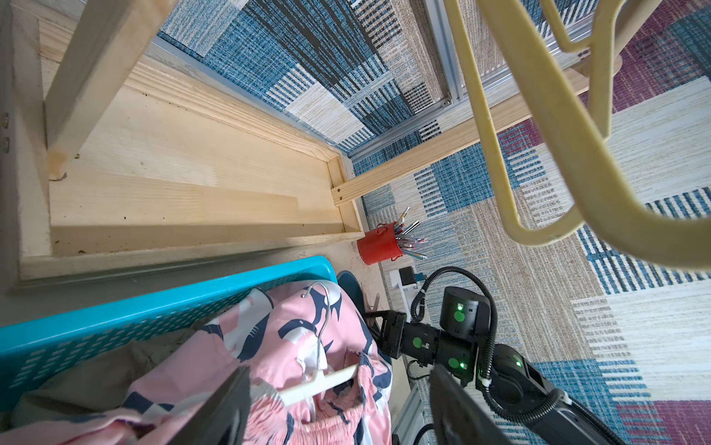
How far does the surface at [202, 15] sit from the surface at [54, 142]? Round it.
Straight line: 0.34m.
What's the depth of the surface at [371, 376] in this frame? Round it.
0.28m, roughly.
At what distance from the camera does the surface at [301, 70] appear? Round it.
About 0.53m.
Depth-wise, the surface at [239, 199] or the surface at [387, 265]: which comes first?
I'd say the surface at [239, 199].
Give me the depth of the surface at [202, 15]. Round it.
It's about 0.40m away.
